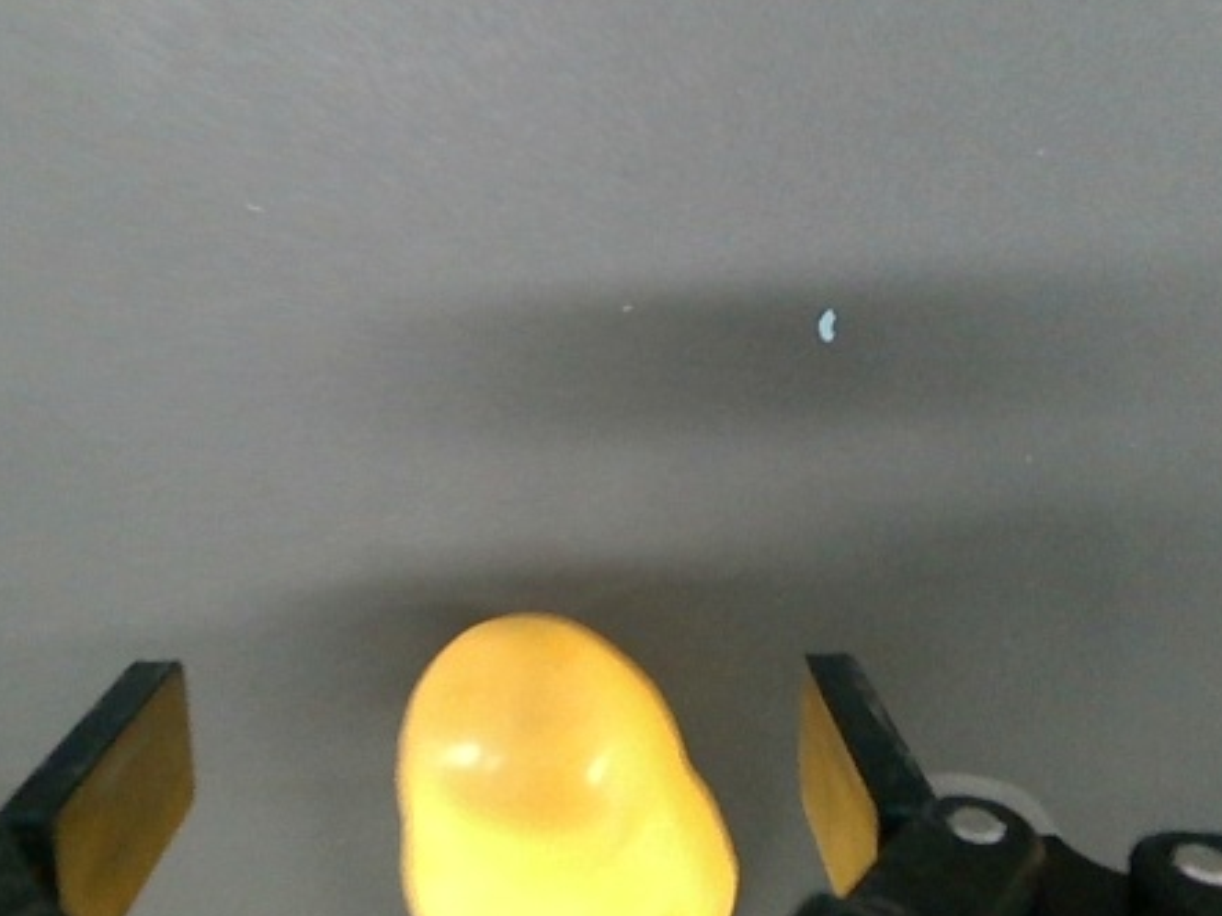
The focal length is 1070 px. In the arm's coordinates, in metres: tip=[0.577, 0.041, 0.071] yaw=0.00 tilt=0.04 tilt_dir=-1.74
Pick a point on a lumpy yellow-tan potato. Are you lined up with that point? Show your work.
Lumpy yellow-tan potato: at (566, 840)
Where the gripper would land: (523, 548)
Offset right in the image: about 0.009 m
Offset up in the image: about -0.043 m
Image right, in the arm's axes = (cos(yaw), sin(yaw)) = (cos(0.00), sin(0.00)) = (1.000, 0.000)
Image up, in the arm's axes = (-sin(yaw), cos(yaw)) = (0.000, 1.000)
Move = offset right * image right + offset up * image up = 0.009 * (1.000, 0.000) + (-0.043) * (0.000, 1.000) = (0.009, -0.043) m
New position = tip + move = (0.577, 0.041) + (0.009, -0.043) = (0.586, -0.002) m
Length of the move = sqrt(0.009^2 + (-0.043)^2) = 0.044 m
Lined up (within 0.02 m)? 0.044 >= 0.02, so no
